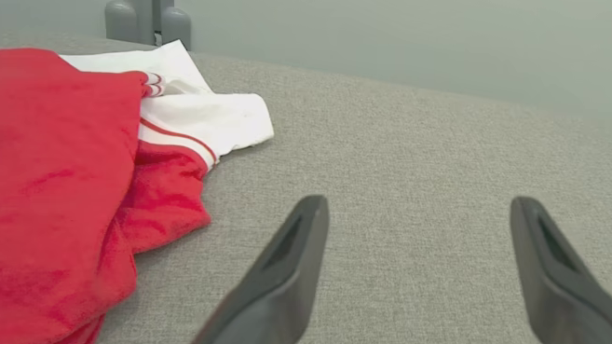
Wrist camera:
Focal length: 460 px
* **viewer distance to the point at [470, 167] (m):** 0.345
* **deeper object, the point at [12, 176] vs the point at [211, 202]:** point at [211, 202]
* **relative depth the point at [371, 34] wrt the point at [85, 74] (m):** 0.443
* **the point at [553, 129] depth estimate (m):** 0.430
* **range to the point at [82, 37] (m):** 0.420
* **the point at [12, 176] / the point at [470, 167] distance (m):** 0.284
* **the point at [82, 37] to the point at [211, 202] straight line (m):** 0.231
